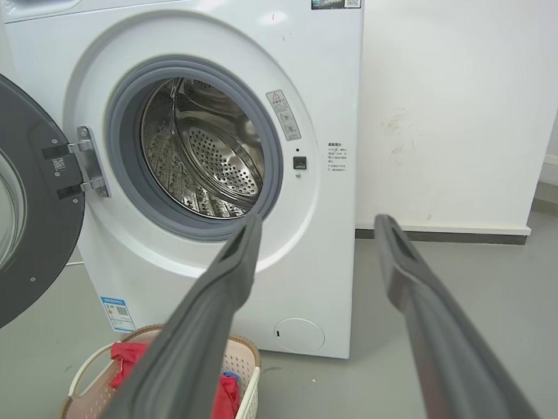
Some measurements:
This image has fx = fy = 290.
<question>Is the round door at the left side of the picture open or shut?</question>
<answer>Open</answer>
<question>How far away does the point at (40, 124) sit from the point where this was shot in centimeters?</question>
<answer>50.9</answer>
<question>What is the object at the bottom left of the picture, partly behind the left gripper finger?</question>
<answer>It is a laundry basket with red fabric inside.</answer>
<question>how much behind the point at (336, 73) is the white wall located at (454, 116)
[centimeters]</question>
<answer>48.1</answer>
<question>Does the point at (544, 291) lie beyond 40 cm of the camera? Yes or no?</question>
<answer>yes</answer>
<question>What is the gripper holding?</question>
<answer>Nothing</answer>
